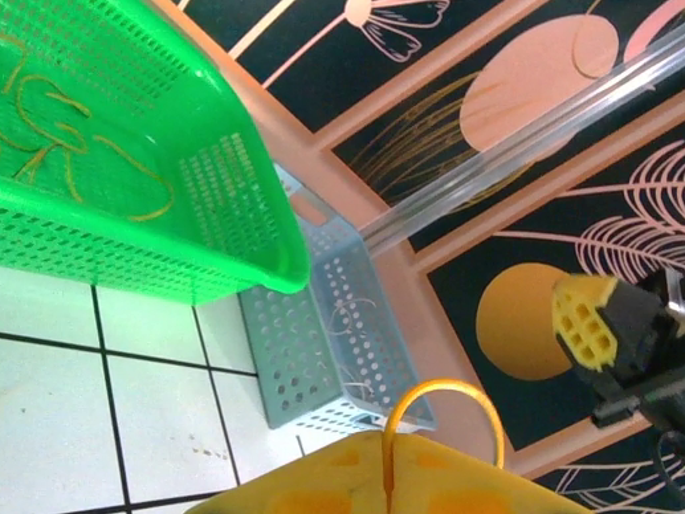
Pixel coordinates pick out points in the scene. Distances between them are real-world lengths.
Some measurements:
Measure how far the point at x=527, y=43 and the point at x=308, y=154 are from each other.

Measured in 3D, the distance from the point at x=527, y=43 to the point at x=308, y=154 is 324 mm.

Which object has the greater depth, the point at x=527, y=43 or the point at x=16, y=466?

Depth comparison of the point at x=527, y=43 and the point at x=16, y=466: the farther is the point at x=527, y=43.

Which object, the point at x=314, y=15 or the point at x=308, y=154, has more distance to the camera?

Between the point at x=314, y=15 and the point at x=308, y=154, the greater distance from the camera belongs to the point at x=308, y=154.

depth from camera for the point at x=432, y=466

The camera is separated from the point at x=432, y=466 by 77 mm.

How far from the camera would you say the point at x=117, y=248 is?

The photo places the point at x=117, y=248 at a depth of 315 mm.

